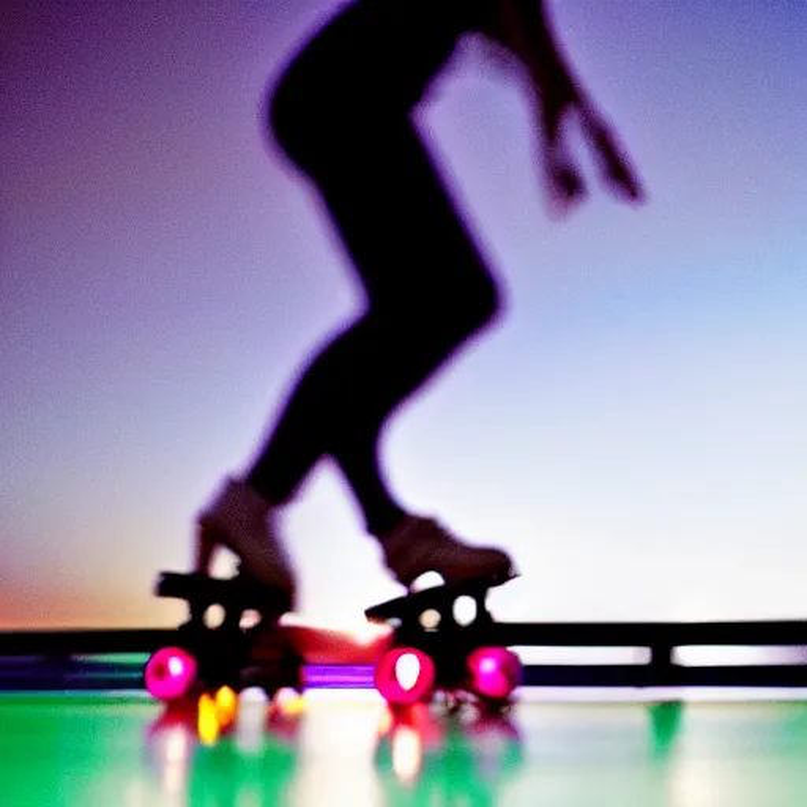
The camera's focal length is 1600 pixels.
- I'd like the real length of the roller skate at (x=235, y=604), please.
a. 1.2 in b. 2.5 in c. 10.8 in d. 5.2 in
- c
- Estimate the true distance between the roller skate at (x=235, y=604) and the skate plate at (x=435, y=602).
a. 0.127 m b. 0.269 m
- b
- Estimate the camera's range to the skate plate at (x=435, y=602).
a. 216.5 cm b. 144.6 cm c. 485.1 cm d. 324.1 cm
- a
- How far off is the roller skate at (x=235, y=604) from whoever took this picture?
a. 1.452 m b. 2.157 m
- b
